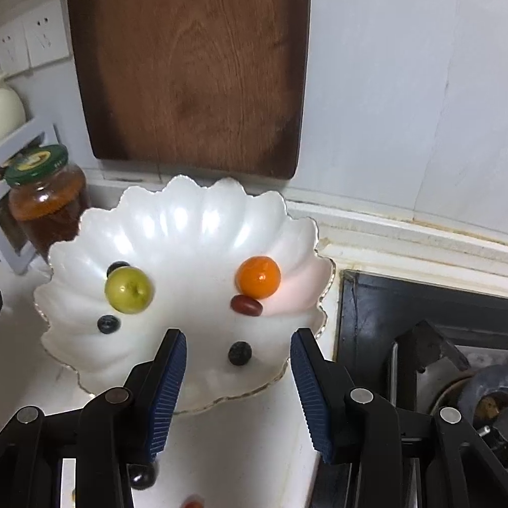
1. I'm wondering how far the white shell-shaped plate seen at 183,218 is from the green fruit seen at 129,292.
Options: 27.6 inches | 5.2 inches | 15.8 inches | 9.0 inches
5.2 inches
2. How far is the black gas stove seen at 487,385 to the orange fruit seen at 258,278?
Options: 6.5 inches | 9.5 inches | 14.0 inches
9.5 inches
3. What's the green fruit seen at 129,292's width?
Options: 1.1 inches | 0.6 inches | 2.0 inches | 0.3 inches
2.0 inches
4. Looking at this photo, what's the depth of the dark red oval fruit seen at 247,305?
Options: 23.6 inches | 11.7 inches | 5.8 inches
11.7 inches
